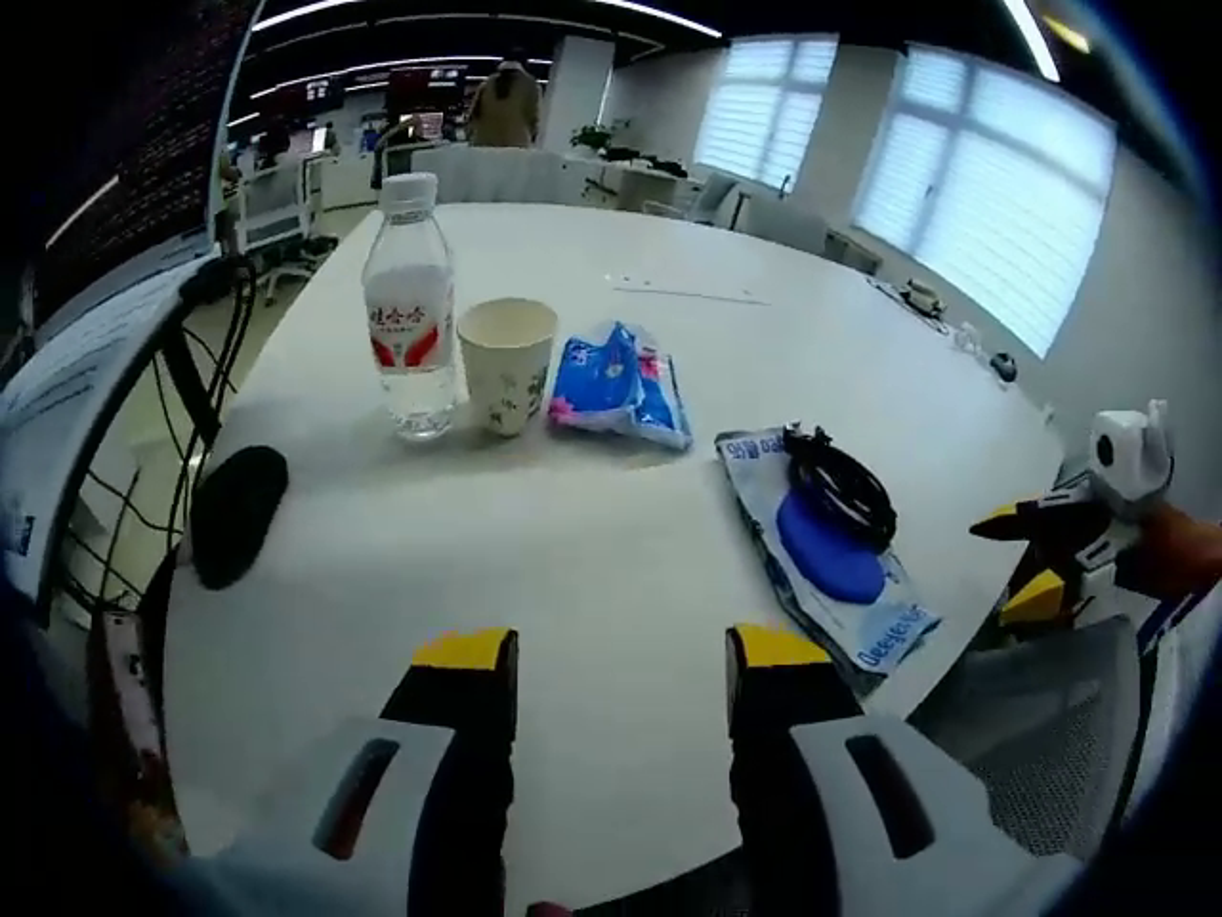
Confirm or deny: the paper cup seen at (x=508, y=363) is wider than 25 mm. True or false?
true
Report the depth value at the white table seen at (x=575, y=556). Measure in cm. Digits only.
22.4
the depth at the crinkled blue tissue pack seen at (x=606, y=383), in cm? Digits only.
33.7
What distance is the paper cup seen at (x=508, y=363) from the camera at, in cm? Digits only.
22.8
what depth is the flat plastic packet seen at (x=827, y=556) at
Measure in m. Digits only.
0.245
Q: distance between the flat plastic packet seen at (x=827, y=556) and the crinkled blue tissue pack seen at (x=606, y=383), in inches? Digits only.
8.7
